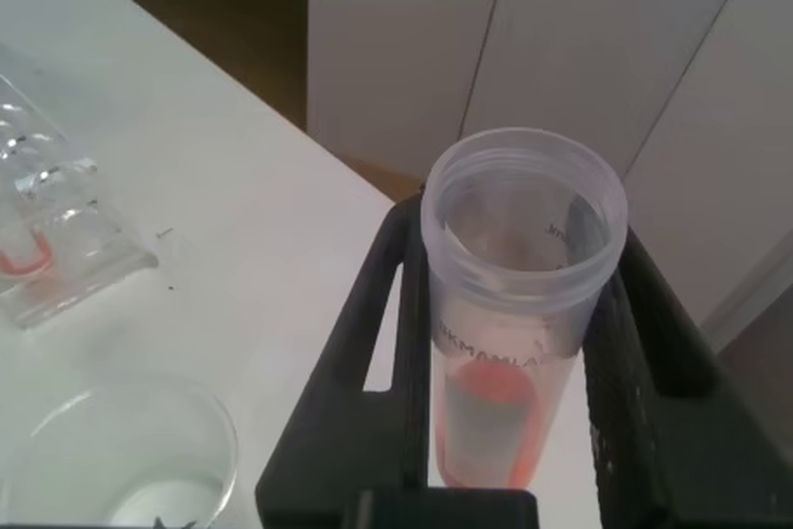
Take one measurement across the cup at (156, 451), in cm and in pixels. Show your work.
True size ≈ 10.8 cm
Edges: (23, 447), (235, 454)
Apparent size = √((235 − 23)² + (454 − 447)²) = 212 px
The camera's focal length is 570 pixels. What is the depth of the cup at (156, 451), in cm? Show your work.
Distance = focal length × true size / apparent size = 570 × 10.8 / 212 = 29.0 cm
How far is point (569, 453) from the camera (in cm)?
35.4
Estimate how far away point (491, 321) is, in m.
0.10
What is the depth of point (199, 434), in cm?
31.8
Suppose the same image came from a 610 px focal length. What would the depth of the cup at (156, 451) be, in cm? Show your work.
Distance = focal length × true size / apparent size = 610 × 10.8 / 212 = 31.1 cm
